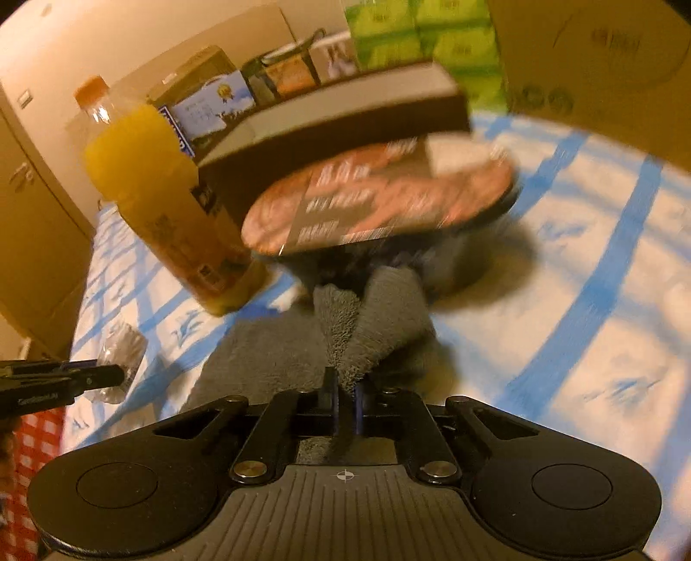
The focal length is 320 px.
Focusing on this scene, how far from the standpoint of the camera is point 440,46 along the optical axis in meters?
0.40

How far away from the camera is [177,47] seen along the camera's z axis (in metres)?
1.11

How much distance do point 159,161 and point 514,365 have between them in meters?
0.31

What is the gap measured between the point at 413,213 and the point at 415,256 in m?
0.03

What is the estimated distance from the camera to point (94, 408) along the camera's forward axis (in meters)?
0.29

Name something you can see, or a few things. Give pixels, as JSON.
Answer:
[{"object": "grey cloth", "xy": [345, 340]}]

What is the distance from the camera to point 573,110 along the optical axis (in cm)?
31.4

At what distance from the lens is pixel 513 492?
0.05 metres

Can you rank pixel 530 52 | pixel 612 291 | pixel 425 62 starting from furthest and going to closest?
1. pixel 425 62
2. pixel 530 52
3. pixel 612 291

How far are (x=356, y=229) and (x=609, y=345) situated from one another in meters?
0.19

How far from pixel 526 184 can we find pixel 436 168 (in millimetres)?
157

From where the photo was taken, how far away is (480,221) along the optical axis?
0.559ft

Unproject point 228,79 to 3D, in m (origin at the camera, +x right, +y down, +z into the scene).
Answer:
(-0.312, -0.585, 0.676)

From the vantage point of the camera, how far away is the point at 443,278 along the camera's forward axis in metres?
0.22

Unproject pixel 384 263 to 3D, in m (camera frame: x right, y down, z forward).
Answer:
(0.025, -0.022, 0.208)

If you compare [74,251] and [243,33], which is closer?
[243,33]

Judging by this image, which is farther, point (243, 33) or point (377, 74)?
point (243, 33)

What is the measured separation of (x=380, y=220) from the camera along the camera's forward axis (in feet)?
0.62
